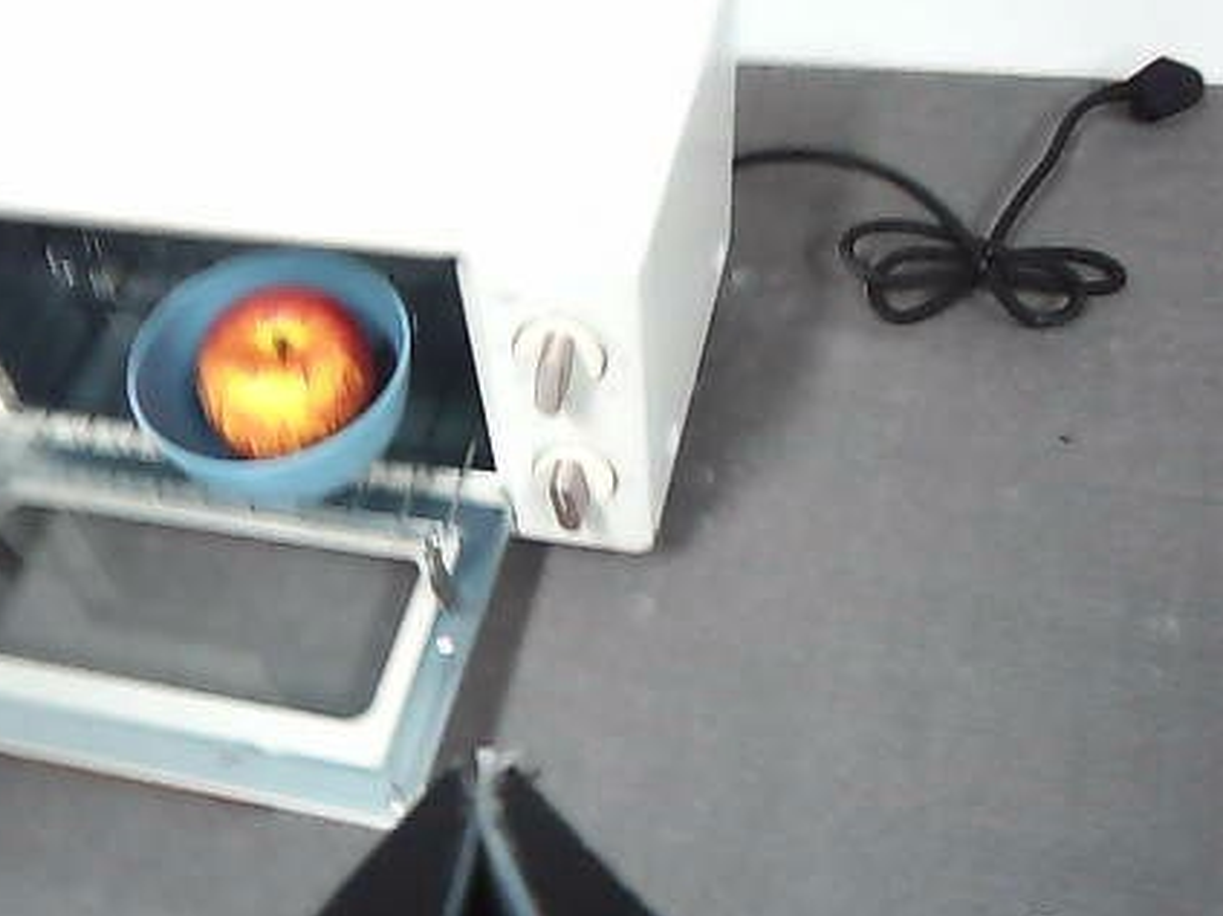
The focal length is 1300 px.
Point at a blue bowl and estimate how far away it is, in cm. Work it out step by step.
Location: (163, 356)
Edges: (128, 378), (406, 378)
Size in pixels = 406 - 128 = 278 px
Real size: about 11.5 cm
Distance = focal length * real size / size in pixels = 1300 * 11.5 / 278 = 53.8 cm
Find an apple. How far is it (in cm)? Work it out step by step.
Location: (284, 377)
Edges: (203, 408), (361, 329)
Size in pixels = sqrt((361 - 203)^2 + (408 - 329)^2) = 177 px
Real size: about 7.3 cm
Distance = focal length * real size / size in pixels = 1300 * 7.3 / 177 = 53.6 cm
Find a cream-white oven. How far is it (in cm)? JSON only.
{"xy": [146, 91], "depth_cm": 54.0}
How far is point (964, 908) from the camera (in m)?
0.518
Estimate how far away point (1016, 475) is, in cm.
63.7
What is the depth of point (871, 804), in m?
0.547
